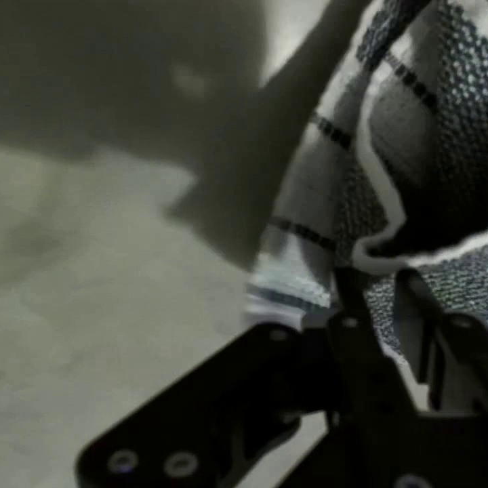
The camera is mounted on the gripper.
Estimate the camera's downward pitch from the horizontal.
About 51°.

